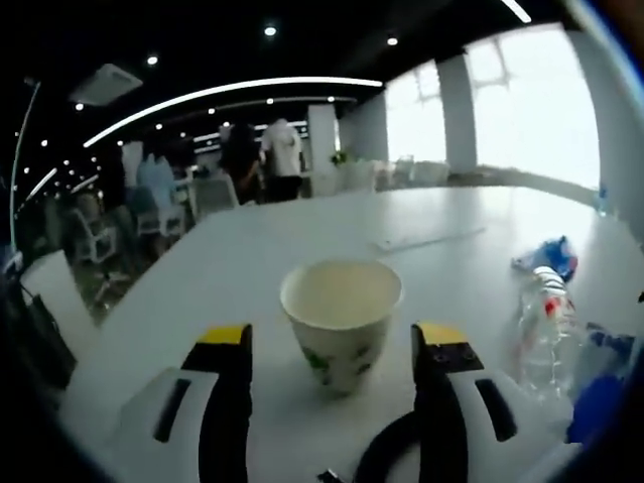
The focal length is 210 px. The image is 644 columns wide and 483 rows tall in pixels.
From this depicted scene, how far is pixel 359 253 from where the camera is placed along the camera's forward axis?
0.34 m

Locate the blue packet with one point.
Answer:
[551, 256]

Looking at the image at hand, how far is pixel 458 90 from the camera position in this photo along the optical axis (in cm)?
192.3

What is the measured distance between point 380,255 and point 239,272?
22.0 centimetres

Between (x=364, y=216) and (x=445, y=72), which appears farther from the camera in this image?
(x=445, y=72)

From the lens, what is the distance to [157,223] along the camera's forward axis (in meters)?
1.68

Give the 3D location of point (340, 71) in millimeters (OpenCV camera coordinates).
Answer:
(331, -3437, 3315)

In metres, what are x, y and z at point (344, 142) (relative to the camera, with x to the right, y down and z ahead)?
(0.611, -2.786, 5.581)

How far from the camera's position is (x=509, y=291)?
0.597 ft

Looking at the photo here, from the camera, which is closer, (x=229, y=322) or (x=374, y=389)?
(x=374, y=389)

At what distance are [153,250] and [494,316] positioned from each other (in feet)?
8.26

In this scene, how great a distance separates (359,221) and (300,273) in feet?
1.32

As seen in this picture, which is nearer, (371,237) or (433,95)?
(371,237)

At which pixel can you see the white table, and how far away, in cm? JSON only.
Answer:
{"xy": [251, 271], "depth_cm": 31.0}

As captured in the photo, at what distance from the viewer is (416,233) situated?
0.40 m

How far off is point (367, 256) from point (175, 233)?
2.21 m

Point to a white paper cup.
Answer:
(342,320)

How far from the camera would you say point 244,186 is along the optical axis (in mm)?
2120

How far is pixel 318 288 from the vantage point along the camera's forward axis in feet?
0.46

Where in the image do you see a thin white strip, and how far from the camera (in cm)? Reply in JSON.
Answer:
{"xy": [427, 239], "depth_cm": 36.6}

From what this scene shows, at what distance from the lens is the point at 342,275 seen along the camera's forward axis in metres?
0.14
